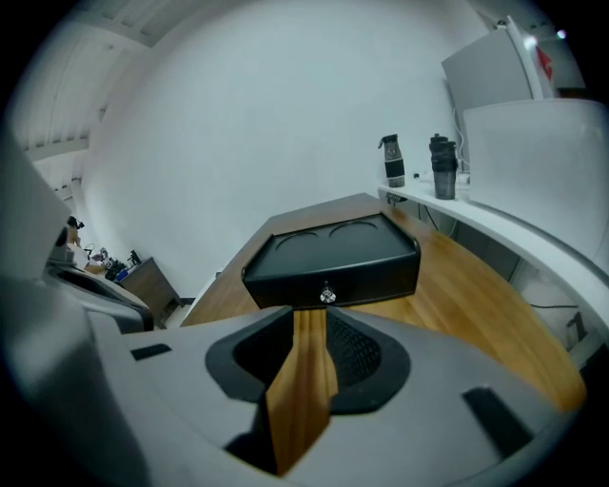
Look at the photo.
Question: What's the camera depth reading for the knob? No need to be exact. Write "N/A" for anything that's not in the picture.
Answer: about 17 centimetres

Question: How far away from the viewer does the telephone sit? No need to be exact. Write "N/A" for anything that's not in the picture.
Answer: N/A

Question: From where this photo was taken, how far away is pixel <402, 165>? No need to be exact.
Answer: about 54 centimetres

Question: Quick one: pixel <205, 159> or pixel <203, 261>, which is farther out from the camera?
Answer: pixel <203, 261>

